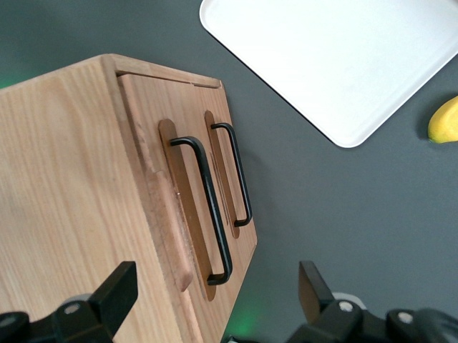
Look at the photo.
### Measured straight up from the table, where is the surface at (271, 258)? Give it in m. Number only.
0.000

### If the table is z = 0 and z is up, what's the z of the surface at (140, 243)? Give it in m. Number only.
0.336

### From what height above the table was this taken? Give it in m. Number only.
0.528

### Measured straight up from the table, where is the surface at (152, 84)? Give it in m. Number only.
0.275

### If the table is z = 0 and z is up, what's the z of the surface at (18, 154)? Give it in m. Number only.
0.335

